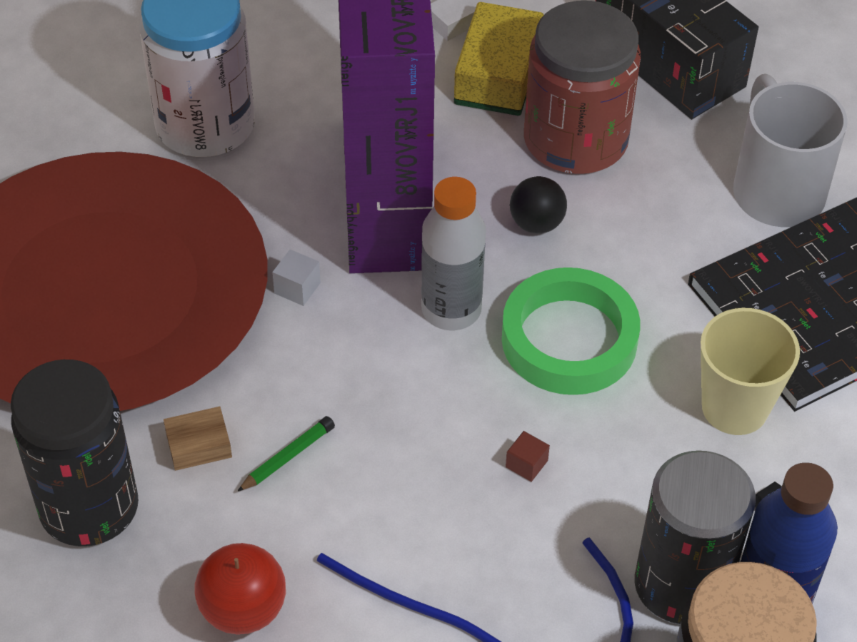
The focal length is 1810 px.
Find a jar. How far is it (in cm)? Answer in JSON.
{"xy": [74, 452], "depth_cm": 117.2}
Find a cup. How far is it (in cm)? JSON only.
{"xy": [745, 359], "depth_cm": 133.5}
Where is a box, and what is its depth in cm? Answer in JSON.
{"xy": [387, 130], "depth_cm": 129.1}
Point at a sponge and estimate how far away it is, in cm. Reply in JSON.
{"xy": [495, 59], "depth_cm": 150.9}
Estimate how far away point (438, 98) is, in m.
1.53
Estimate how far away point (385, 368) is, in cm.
136.2
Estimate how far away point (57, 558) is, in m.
1.26
